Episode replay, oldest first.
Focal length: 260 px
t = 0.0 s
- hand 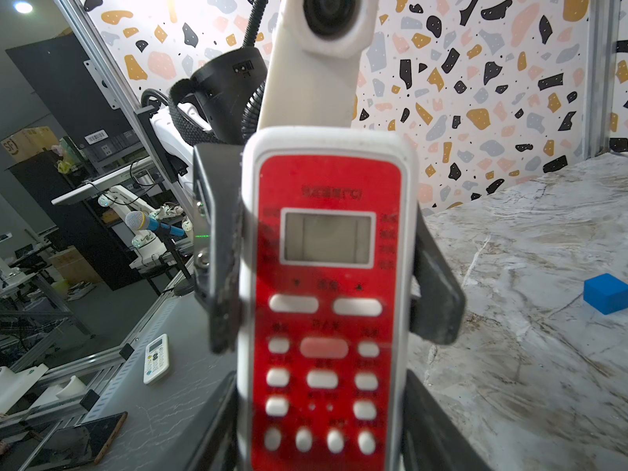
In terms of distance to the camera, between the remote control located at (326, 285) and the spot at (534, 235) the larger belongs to the spot at (534, 235).
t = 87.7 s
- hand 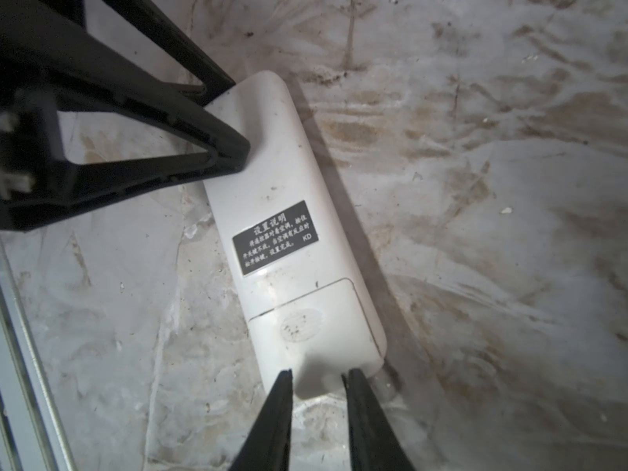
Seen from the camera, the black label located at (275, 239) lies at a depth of 11 cm.
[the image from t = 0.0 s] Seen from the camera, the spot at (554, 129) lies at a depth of 63 cm.
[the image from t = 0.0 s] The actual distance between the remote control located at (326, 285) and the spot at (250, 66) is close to 17 cm.
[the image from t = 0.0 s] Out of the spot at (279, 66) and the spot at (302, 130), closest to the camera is the spot at (302, 130).
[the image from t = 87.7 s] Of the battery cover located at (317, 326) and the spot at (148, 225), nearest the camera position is the battery cover located at (317, 326).
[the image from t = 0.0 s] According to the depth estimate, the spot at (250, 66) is 19 cm from the camera.
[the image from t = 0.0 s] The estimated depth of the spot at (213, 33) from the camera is 60 cm.
